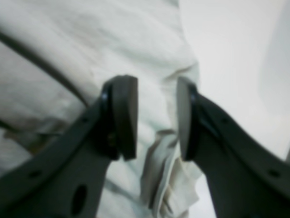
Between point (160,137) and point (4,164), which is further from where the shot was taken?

point (160,137)

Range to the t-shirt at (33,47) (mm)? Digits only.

132

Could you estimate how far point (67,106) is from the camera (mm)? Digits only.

137

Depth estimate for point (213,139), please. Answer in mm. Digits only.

78

